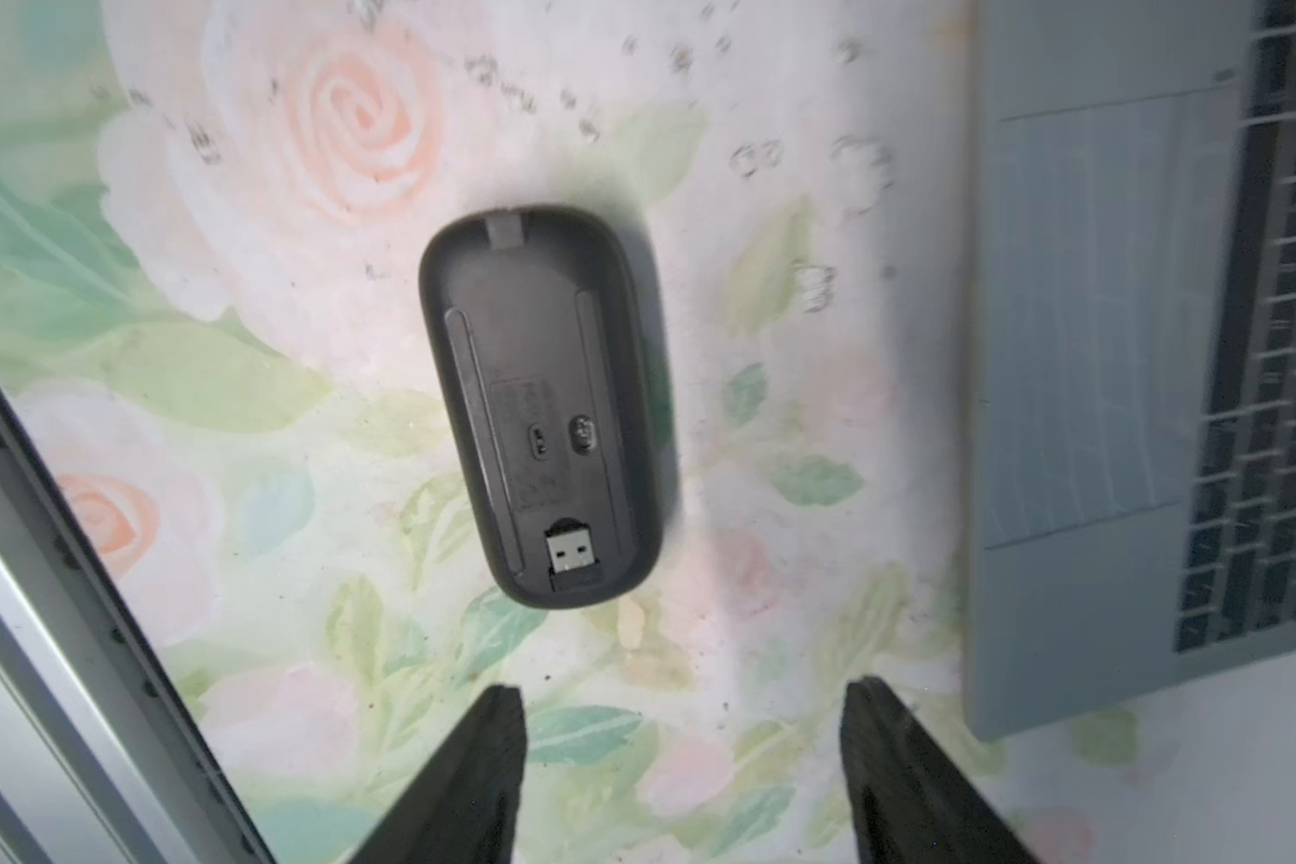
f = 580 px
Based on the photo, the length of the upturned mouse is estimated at 4 in.
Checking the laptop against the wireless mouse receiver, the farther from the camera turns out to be the laptop.
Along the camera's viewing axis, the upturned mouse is 6 in out.
